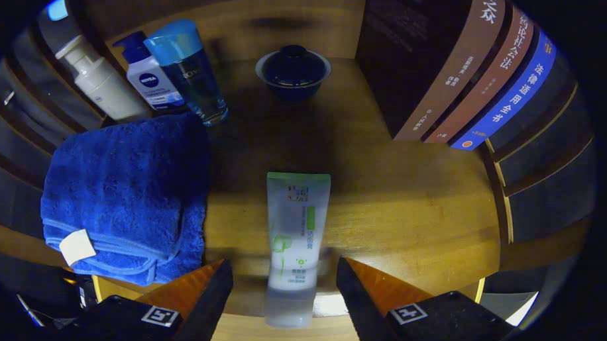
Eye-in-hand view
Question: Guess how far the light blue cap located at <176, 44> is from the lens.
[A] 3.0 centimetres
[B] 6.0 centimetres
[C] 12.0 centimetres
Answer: [C] 12.0 centimetres

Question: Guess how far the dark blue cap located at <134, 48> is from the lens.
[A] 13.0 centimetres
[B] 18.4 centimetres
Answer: [A] 13.0 centimetres

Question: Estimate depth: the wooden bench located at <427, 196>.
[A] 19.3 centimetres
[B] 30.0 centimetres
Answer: [A] 19.3 centimetres

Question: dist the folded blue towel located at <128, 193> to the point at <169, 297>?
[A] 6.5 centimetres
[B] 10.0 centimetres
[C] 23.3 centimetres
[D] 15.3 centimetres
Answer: [B] 10.0 centimetres

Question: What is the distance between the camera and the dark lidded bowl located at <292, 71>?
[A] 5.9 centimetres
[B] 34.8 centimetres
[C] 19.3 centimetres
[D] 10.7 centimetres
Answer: [C] 19.3 centimetres

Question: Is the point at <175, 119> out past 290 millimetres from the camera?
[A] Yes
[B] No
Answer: [B] No

